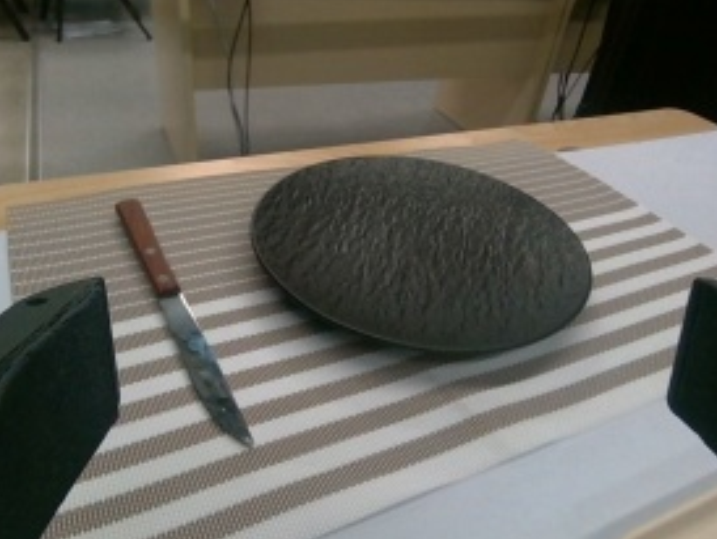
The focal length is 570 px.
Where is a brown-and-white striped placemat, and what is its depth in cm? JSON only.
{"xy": [380, 419], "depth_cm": 26.6}
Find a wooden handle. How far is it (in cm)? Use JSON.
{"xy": [134, 218], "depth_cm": 35.9}
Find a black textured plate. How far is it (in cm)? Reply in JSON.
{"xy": [414, 249], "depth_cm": 36.4}
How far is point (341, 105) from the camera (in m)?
2.385
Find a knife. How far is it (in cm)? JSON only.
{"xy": [194, 351], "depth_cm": 28.4}
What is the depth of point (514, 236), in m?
0.375
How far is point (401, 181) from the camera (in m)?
0.416
